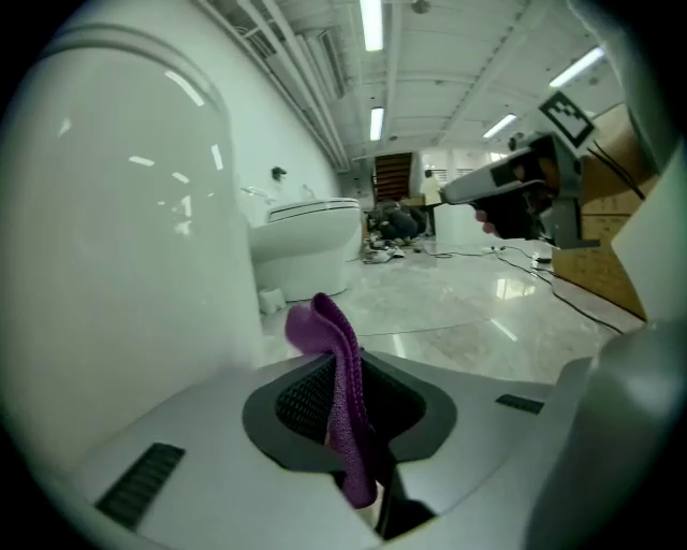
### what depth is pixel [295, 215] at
Pixel [295, 215] sits about 68 centimetres away.

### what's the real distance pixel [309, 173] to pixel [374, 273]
About 250 centimetres.

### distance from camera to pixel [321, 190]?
Pixel [321, 190] sits about 330 centimetres away.

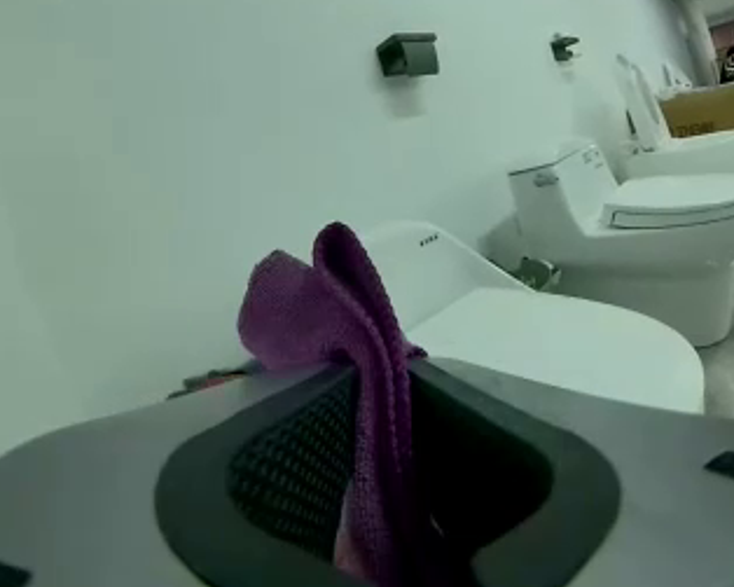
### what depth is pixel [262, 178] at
Pixel [262, 178] sits about 85 centimetres away.

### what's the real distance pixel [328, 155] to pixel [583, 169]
About 85 centimetres.

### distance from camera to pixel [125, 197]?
Pixel [125, 197] sits about 70 centimetres away.

